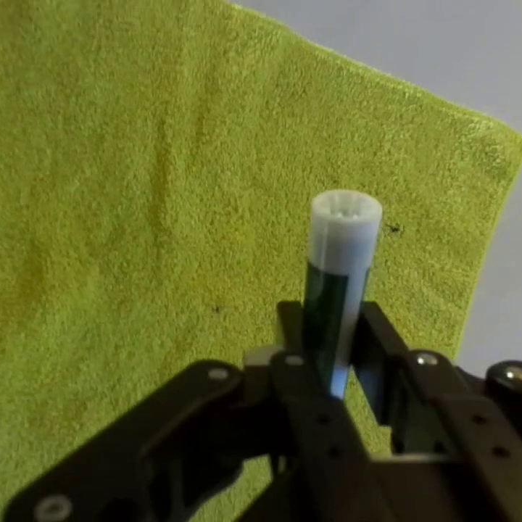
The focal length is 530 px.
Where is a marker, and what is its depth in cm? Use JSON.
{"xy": [345, 236], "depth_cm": 14.0}
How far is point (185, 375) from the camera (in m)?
0.12
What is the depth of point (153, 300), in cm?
28.8
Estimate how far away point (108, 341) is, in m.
0.29
